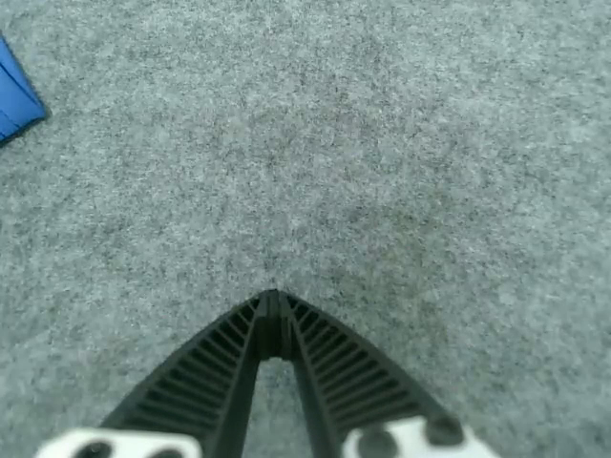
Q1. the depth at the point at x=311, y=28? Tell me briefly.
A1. Estimated at 19.5 cm.

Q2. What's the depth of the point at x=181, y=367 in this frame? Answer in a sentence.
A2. The point at x=181, y=367 sits about 9.5 cm away.

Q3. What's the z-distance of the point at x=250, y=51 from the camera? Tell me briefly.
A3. 18.9 cm, roughly.

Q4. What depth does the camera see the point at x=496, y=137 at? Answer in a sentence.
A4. That's 18.2 cm.

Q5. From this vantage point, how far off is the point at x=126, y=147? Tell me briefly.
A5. Depth: 17.1 cm.

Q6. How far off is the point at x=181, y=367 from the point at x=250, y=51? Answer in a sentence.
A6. That's roughly 14.4 cm.

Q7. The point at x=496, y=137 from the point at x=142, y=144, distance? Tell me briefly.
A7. Around 14.6 cm, point to point.

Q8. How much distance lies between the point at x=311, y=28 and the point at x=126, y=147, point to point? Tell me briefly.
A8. About 9.7 cm.

